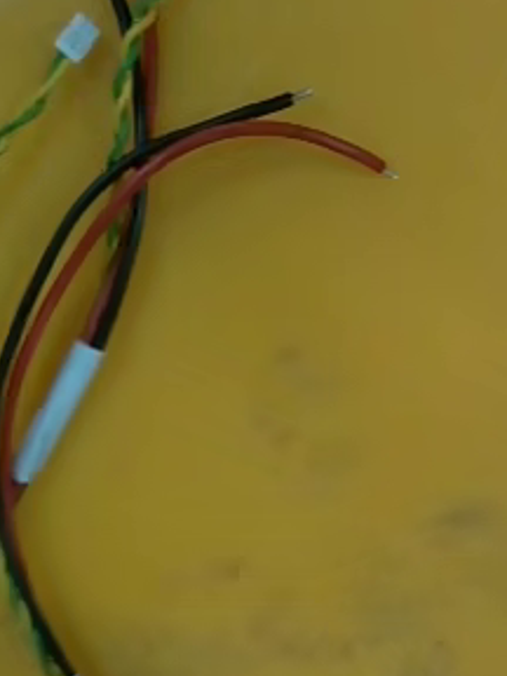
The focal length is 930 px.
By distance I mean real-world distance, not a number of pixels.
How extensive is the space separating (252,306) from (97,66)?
0.131 feet

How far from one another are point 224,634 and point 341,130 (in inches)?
3.15

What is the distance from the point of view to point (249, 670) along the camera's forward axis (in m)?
0.147

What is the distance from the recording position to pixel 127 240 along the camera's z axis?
137 millimetres

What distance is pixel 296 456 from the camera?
0.470 feet

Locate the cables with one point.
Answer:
[116, 191]

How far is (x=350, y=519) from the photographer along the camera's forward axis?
0.473 feet

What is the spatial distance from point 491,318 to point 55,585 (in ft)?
0.263

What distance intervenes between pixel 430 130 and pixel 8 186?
0.202 feet

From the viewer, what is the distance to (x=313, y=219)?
0.139 m

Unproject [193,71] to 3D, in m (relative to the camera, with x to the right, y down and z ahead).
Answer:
(-0.008, -0.037, 0.138)

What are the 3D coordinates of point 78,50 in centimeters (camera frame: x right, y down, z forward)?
(-2.4, -3.9, 13.6)

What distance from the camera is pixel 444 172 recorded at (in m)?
0.138

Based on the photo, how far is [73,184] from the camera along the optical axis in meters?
0.139

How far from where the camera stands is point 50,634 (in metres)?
0.143
